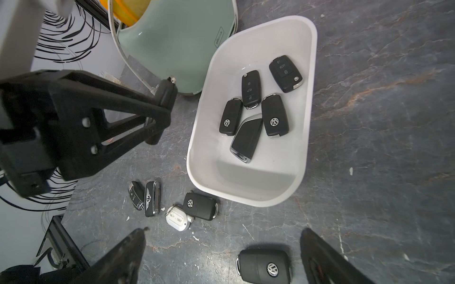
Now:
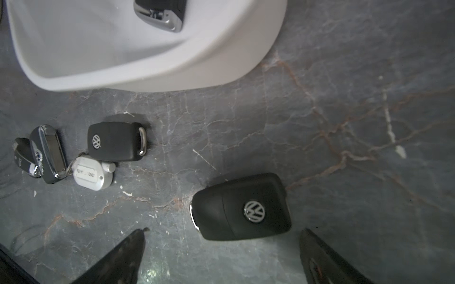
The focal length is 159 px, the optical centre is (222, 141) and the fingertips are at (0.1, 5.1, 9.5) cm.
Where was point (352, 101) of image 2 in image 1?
[324, 226]
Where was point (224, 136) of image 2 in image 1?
[261, 222]
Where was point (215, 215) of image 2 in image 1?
[251, 266]
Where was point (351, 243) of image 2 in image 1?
out of view
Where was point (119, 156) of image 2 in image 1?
[202, 215]
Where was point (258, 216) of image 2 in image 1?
[274, 272]
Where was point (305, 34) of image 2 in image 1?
[305, 187]
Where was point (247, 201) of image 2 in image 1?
[269, 262]
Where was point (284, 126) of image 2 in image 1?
[293, 228]
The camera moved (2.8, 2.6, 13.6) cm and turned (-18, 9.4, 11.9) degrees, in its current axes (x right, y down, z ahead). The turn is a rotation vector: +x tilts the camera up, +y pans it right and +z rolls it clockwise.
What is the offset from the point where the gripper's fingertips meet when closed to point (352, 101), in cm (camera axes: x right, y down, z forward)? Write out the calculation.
Match in image 1: (324, 226)
Lens distortion: small
Corrected for the turn = (324, 226) rotated by (18, -9.4, -11.9) degrees = (292, 149)
Shift in x = 292 - 352 = -60 px
Pixels from centre = 292 - 222 = 70 px
Depth = (focal length × move right - pixels from centre × move ahead) / shift = (159 × 2.8 - 70 × 13.6) / (-60) = (445.2 - 952) / (-60) = -506.8 / (-60) = 8.4 cm
Right of the camera = (x - centre x) × depth / focal length = (352 - 222) × 8.4 / 159 = 6.9 cm
Down from the camera = (y - centre y) × depth / focal length = (101 - 141) × 8.4 / 159 = -2.1 cm
Offset = (right, down, depth) - fingertips = (6.9, -2.1, 8.4) - (0.1, 5.1, 9.5) = (6.8, -7.2, -1.1) cm
Between the fingers? no
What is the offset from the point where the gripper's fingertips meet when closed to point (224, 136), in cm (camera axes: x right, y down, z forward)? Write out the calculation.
Match in image 1: (261, 222)
Lens distortion: small, but non-square pixels can throw off triangulation
Depth by eye ≈ 11.6 cm
Right of the camera = (x - centre x) × depth / focal length = (224 - 222) × 11.6 / 159 = 0.1 cm
Down from the camera = (y - centre y) × depth / focal length = (136 - 141) × 11.6 / 159 = -0.4 cm
Offset = (right, down, depth) - fingertips = (0.1, -0.4, 11.6) - (0.1, 5.1, 9.5) = (0.0, -5.5, 2.1) cm
Between the fingers? no
